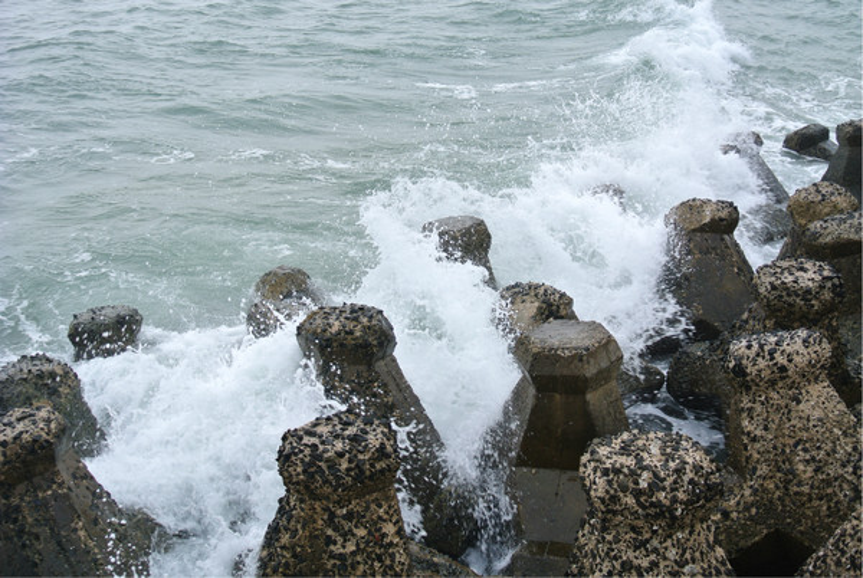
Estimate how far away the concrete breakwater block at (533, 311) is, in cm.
454.7
